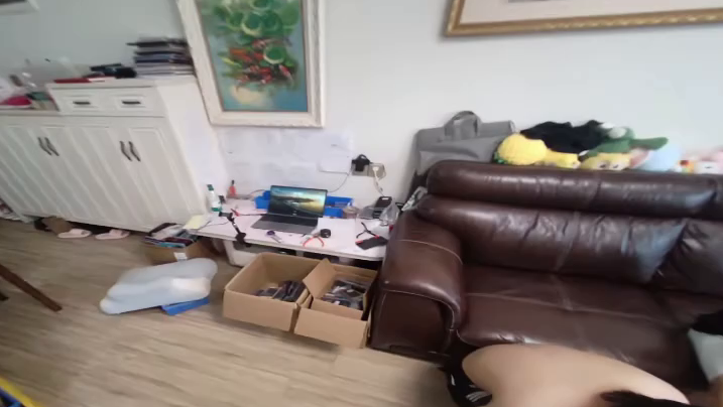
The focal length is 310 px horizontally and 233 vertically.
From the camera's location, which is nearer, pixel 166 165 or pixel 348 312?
pixel 348 312

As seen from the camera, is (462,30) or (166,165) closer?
(462,30)

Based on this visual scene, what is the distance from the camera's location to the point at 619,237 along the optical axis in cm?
160.3

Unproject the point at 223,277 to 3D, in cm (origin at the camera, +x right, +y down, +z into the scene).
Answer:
(-92.1, 64.7, 189.6)

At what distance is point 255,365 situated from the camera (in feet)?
3.923

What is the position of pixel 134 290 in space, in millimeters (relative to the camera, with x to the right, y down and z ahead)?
(-1076, 539, 1266)

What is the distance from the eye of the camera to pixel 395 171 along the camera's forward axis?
1841mm

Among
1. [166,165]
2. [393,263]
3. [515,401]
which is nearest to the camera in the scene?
[515,401]

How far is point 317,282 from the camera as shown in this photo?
142.6 cm

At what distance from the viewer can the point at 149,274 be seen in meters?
1.325

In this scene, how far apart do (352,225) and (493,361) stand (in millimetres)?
1007

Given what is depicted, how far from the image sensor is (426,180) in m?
1.695

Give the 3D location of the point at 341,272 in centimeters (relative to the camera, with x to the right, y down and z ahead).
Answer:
(-11.2, 48.7, 159.7)

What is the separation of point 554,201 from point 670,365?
35.41 inches

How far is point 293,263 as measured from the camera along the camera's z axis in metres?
1.633

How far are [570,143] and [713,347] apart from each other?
3.650 feet

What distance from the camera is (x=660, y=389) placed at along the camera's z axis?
79.7 centimetres

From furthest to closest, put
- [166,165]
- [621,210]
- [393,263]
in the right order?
[166,165]
[621,210]
[393,263]

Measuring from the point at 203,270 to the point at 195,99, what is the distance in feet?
3.892

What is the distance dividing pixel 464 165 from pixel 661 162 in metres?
0.763

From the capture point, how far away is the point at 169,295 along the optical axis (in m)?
1.351

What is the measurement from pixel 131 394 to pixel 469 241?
176.6cm

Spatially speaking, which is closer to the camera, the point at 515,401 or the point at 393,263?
the point at 515,401
